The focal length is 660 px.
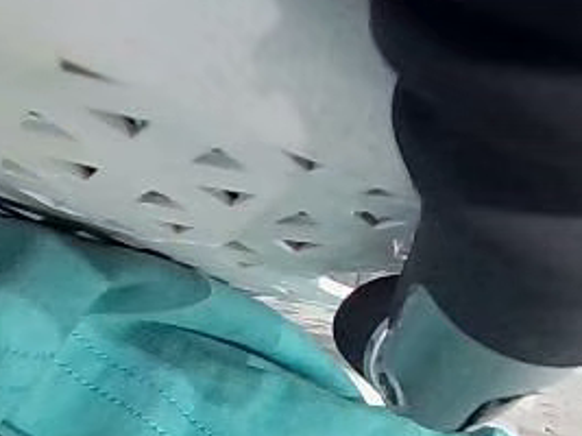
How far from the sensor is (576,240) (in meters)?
0.061

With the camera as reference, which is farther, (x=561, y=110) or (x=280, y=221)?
(x=280, y=221)

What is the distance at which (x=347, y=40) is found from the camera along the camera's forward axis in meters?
0.062

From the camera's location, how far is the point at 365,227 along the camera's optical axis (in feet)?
0.303

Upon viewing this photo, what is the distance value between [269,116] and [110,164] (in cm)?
3.1

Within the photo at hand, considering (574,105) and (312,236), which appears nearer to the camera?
(574,105)

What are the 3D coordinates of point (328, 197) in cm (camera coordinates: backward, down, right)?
(-8.5, -0.3, 0.5)

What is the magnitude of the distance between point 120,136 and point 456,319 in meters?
0.048

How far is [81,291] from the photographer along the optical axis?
11.2 cm

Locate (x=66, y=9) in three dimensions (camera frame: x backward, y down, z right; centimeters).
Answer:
(-6.4, -1.9, -2.1)

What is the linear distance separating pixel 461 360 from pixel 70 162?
0.198 feet

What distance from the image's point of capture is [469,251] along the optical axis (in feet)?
0.234

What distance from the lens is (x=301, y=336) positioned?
13.7 centimetres

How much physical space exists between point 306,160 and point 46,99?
3.1cm

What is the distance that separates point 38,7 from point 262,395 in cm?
9.0

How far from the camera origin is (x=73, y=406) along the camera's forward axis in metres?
0.120

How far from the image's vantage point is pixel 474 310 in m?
0.079

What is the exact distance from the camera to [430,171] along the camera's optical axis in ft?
0.212

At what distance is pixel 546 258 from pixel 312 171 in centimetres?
2.9

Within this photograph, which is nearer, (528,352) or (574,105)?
(574,105)

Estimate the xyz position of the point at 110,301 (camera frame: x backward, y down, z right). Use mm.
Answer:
(-118, 15, -31)
